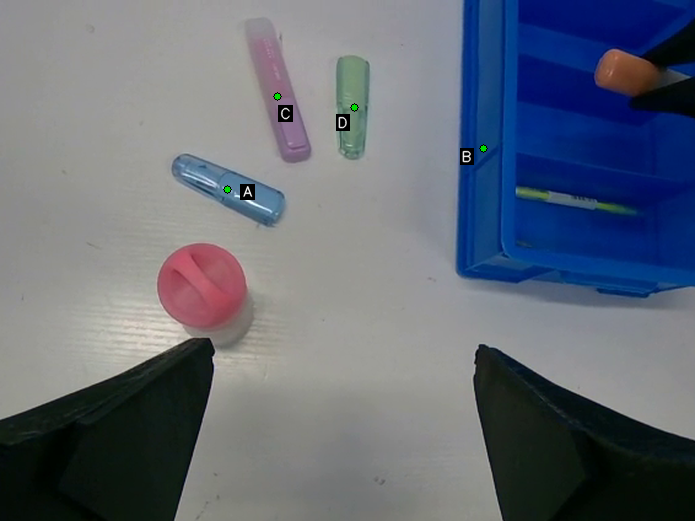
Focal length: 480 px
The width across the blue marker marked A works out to 25 mm.
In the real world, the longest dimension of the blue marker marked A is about 86 mm.
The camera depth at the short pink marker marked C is 372 mm.
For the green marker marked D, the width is 25 mm.
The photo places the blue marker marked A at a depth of 350 mm.
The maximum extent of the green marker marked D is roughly 87 mm.
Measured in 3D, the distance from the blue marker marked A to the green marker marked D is 124 mm.
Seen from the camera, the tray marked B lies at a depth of 364 mm.
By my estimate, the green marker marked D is 387 mm from the camera.
